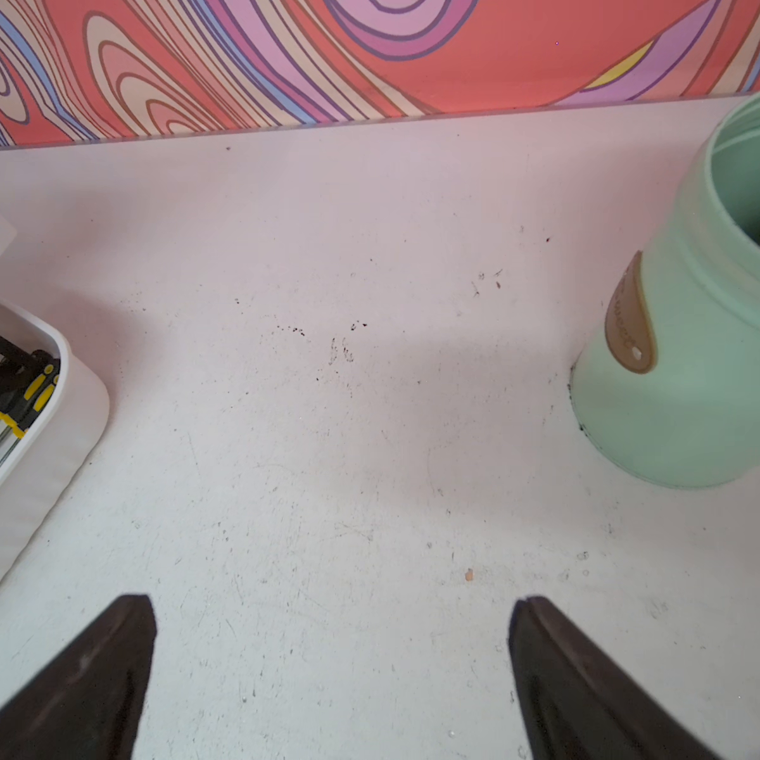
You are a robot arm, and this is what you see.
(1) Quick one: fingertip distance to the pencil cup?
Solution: 16.5 cm.
